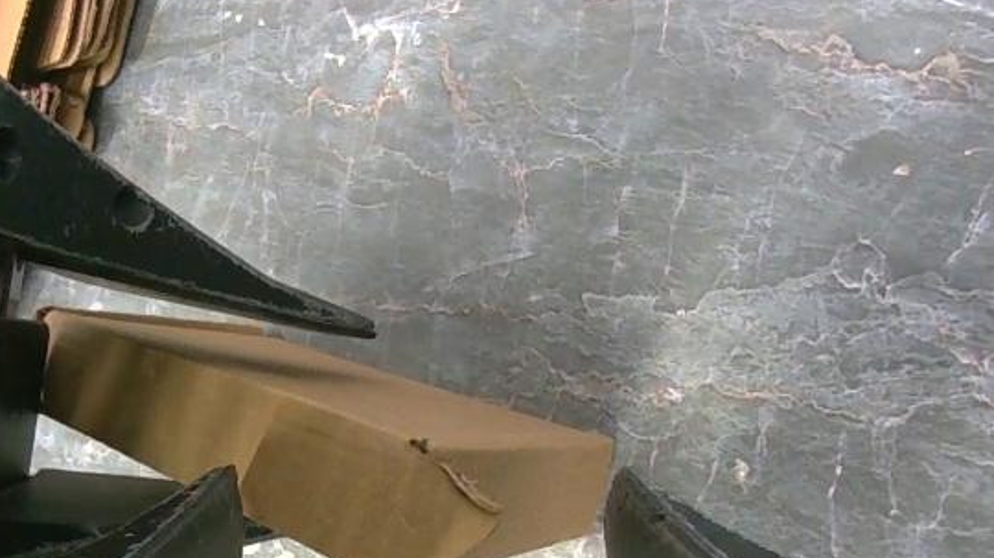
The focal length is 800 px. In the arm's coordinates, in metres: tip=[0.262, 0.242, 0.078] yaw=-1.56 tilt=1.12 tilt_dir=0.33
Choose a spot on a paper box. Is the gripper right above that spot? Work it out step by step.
Paper box: pixel (354, 457)
Going straight down, the gripper lands at: (422, 484)
Error right in the image ≈ -0.005 m
Error up in the image ≈ 0.004 m
Image right, in the arm's axes = (cos(yaw), sin(yaw)) = (cos(-1.56), sin(-1.56)) = (0.011, -1.000)
Image up, in the arm's axes = (-sin(yaw), cos(yaw)) = (1.000, 0.011)
Move = error right × image right + error up × image up = -0.005 × (0.011, -1.000) + 0.004 × (1.000, 0.011) = (0.004, 0.005) m
Target = tip + move = (0.262, 0.242) + (0.004, 0.005) = (0.266, 0.247) m
Length of the move = √(0.004² + 0.005²) = 0.006 m
Lined up (within 0.02 m)? 0.006 < 0.02, so yes
